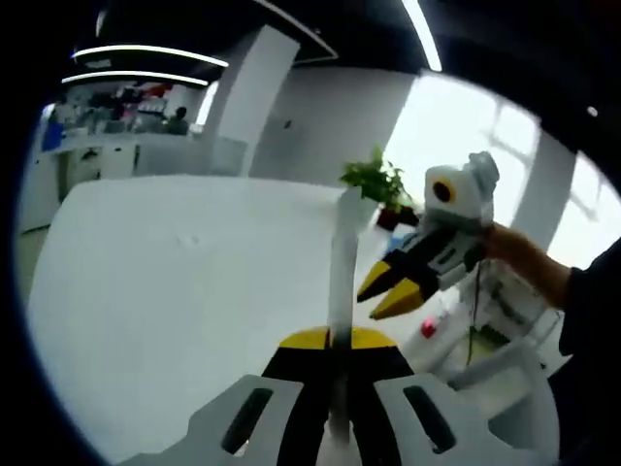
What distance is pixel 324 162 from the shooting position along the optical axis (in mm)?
2629

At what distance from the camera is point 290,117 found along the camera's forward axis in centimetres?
271.7

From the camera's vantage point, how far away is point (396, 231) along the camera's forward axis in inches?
29.42

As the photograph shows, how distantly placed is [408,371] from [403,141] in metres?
2.504

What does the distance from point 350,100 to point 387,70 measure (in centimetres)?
69.1

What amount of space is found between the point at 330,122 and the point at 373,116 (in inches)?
23.43

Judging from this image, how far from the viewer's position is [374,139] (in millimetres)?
2266

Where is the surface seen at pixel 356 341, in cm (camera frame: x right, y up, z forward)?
(1.2, -4.7, 8.6)

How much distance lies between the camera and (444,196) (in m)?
0.183

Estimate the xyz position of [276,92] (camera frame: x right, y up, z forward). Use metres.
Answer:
(-0.726, 1.943, 2.158)

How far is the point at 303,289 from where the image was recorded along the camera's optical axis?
0.414m

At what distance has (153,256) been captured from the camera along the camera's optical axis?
299 millimetres

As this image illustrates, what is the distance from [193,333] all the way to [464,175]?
38.1 cm

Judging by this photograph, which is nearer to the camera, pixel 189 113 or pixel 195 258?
pixel 195 258

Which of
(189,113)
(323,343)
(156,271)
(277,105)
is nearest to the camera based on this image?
(323,343)

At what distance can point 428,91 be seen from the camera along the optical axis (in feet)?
5.909

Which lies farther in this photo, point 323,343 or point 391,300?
point 391,300

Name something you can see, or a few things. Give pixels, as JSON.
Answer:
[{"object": "flat sachet", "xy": [341, 291]}]
